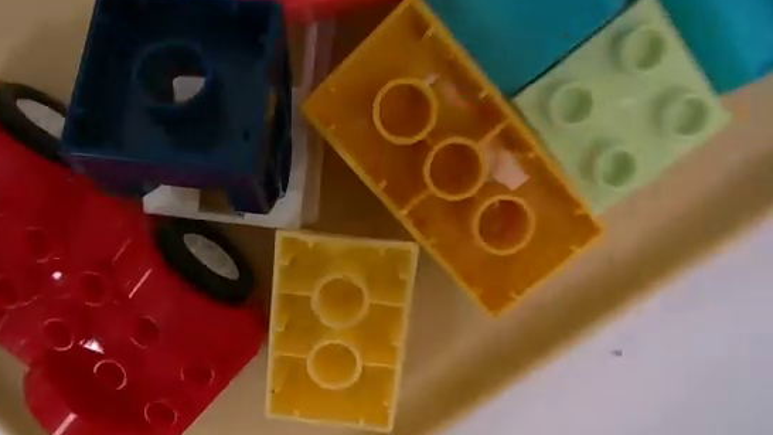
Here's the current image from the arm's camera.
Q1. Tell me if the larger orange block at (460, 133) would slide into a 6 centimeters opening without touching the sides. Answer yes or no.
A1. Yes.

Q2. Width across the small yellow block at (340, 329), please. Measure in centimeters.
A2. About 3.2 centimeters.

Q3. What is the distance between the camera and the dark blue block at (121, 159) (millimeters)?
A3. About 93 millimeters.

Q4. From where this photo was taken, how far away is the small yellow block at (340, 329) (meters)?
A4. About 0.132 meters.

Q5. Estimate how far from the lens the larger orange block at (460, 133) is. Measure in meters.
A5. About 0.117 meters.

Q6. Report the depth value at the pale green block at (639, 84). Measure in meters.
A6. About 0.109 meters.

